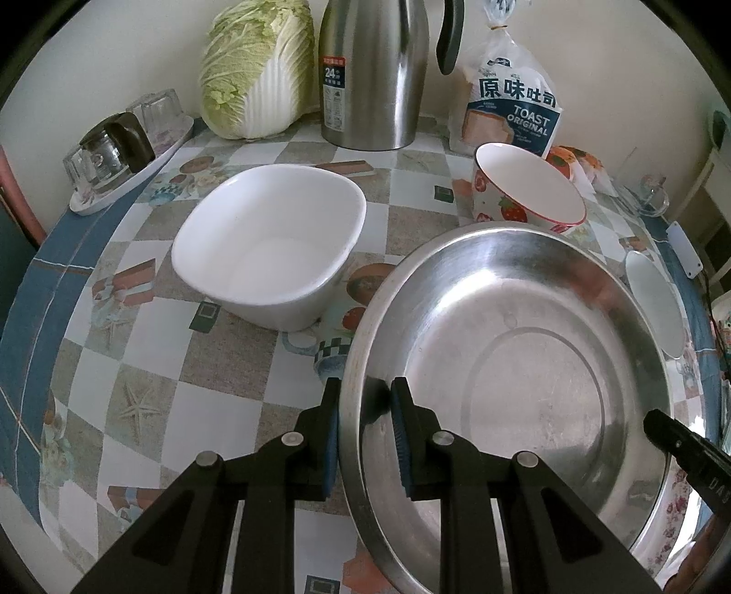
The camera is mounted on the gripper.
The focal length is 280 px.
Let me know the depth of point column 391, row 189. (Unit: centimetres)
Close to 25.6 cm.
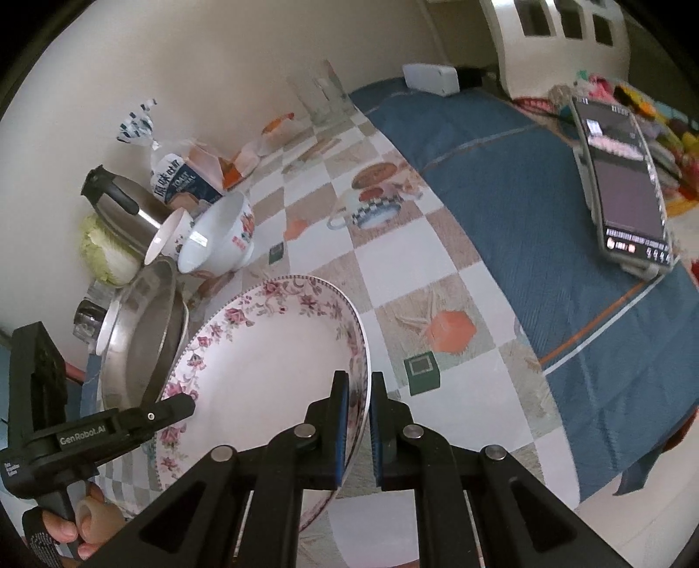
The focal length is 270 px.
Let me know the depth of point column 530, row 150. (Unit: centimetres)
Close to 19.4 cm.
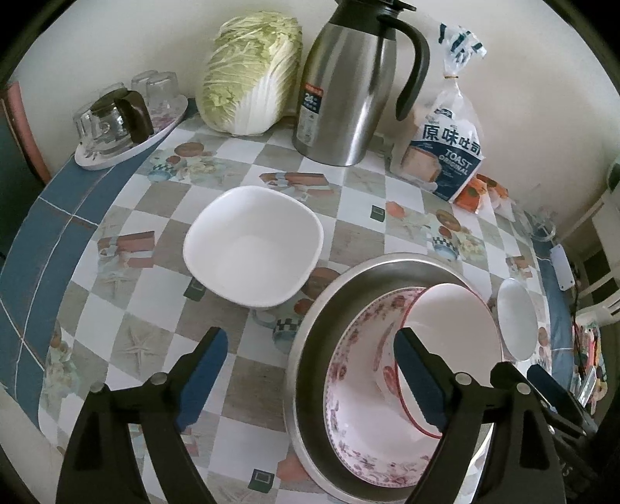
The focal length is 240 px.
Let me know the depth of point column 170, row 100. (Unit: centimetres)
Close to 33.2 cm.
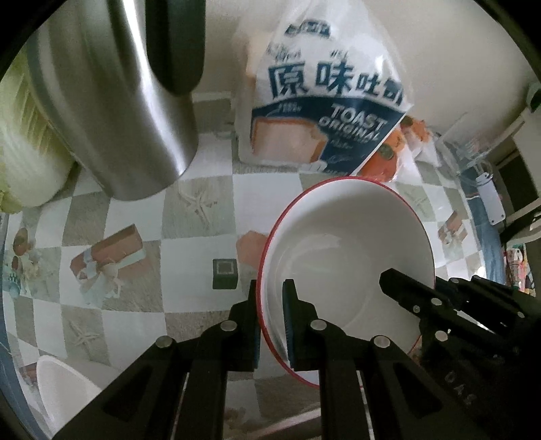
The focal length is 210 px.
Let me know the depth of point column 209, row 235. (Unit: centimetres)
Close to 17.1 cm.
